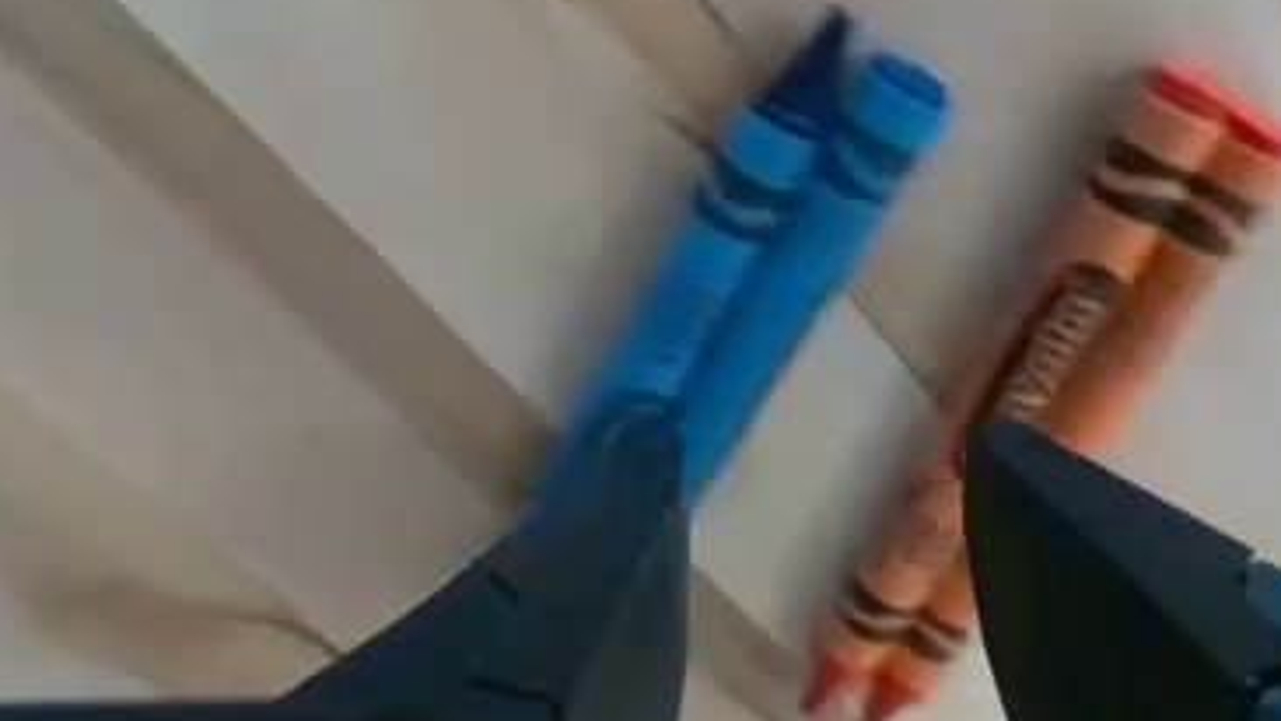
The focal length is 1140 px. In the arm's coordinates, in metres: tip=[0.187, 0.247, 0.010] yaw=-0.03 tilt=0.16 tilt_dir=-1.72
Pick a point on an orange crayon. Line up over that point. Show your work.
Orange crayon: pixel (1170, 131)
Spot straight below the gripper: (835, 351)
Offset right in the picture ≈ 0.030 m
Offset up in the picture ≈ 0.028 m
Picture right, in the arm's axes = (cos(yaw), sin(yaw)) = (cos(-0.03), sin(-0.03)) = (1.000, -0.030)
Picture up, in the arm's axes = (-sin(yaw), cos(yaw)) = (0.030, 1.000)
Move = offset right × picture right + offset up × picture up = 0.030 × (1.000, -0.030) + 0.028 × (0.030, 1.000) = (0.031, 0.027) m
Goal = tip + move = (0.187, 0.247) + (0.031, 0.027) = (0.218, 0.274) m
Distance to move = √(0.031² + 0.027²) = 0.041 m
Already lined up (within 0.02 m)? 0.041 ≥ 0.02, so no
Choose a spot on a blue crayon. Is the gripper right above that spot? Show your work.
Blue crayon: pixel (764, 159)
Spot straight below the gripper: (835, 351)
Offset right in the picture ≈ -0.009 m
Offset up in the picture ≈ 0.027 m
Picture right, in the arm's axes = (cos(yaw), sin(yaw)) = (cos(-0.03), sin(-0.03)) = (1.000, -0.030)
Picture up, in the arm's axes = (-sin(yaw), cos(yaw)) = (0.030, 1.000)
Move = offset right × picture right + offset up × picture up = -0.009 × (1.000, -0.030) + 0.027 × (0.030, 1.000) = (-0.008, 0.027) m
Goal = tip + move = (0.187, 0.247) + (-0.008, 0.027) = (0.179, 0.274) m
Distance to move = √((-0.008)² + 0.027²) = 0.028 m
Lined up (within 0.02 m)? 0.028 ≥ 0.02, so no
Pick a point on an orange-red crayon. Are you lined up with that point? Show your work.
Orange-red crayon: pixel (1240, 183)
Spot straight below the gripper: (835, 351)
Offset right in the picture ≈ 0.037 m
Offset up in the picture ≈ 0.023 m
Picture right, in the arm's axes = (cos(yaw), sin(yaw)) = (cos(-0.03), sin(-0.03)) = (1.000, -0.030)
Picture up, in the arm's axes = (-sin(yaw), cos(yaw)) = (0.030, 1.000)
Move = offset right × picture right + offset up × picture up = 0.037 × (1.000, -0.030) + 0.023 × (0.030, 1.000) = (0.038, 0.022) m
Goal = tip + move = (0.187, 0.247) + (0.038, 0.022) = (0.225, 0.269) m
Distance to move = √(0.038² + 0.022²) = 0.044 m
Lined up (within 0.02 m)? 0.044 ≥ 0.02, so no
